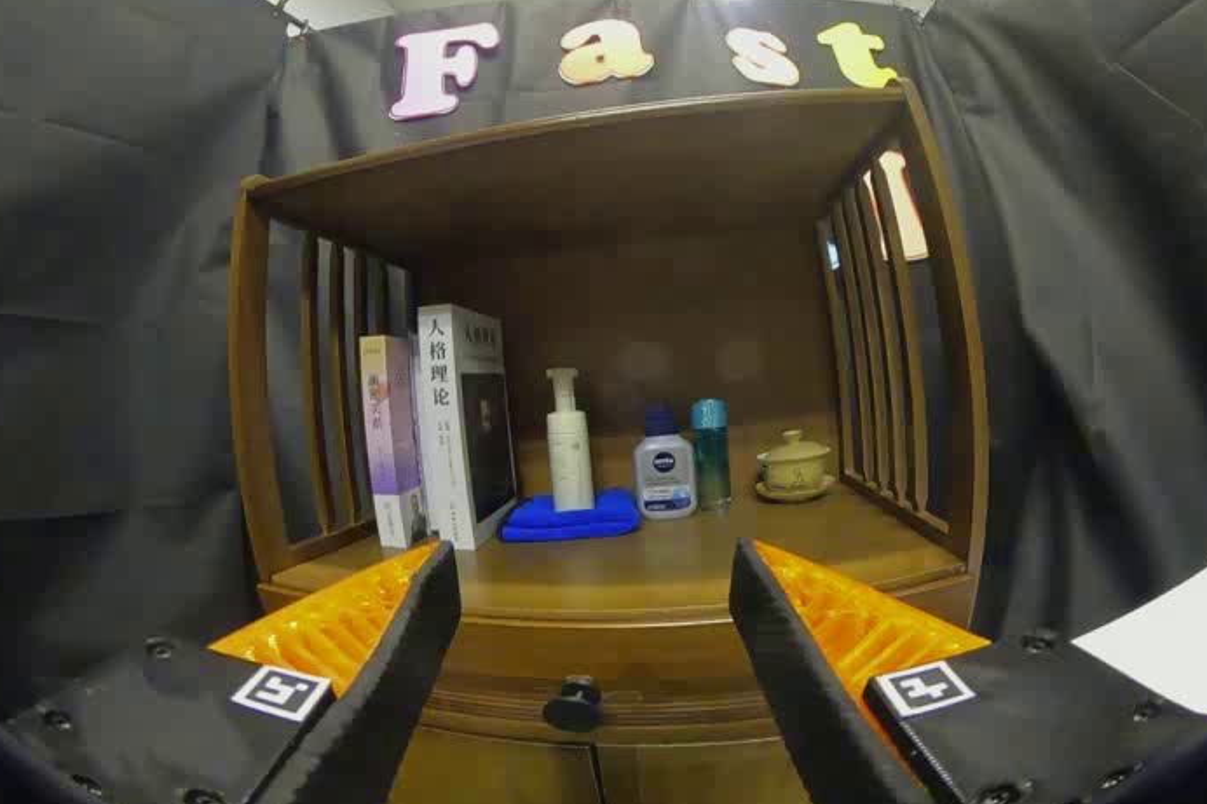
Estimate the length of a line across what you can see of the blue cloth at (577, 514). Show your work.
True size ≈ 12.6 cm
Endpoints: (506, 522), (637, 509)
Size in the image = √((637 - 506)² + (522 - 509)²) = 132 px
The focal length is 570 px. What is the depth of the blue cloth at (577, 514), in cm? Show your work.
Depth = focal length × true size / size in the image = 570 × 12.6 / 132 = 54.4 cm
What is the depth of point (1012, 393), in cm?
94.8
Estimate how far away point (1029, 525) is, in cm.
82.5
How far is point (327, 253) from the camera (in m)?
0.550
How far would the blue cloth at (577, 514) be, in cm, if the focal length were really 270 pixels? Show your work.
Depth = focal length × true size / size in the image = 270 × 12.6 / 132 = 25.8 cm
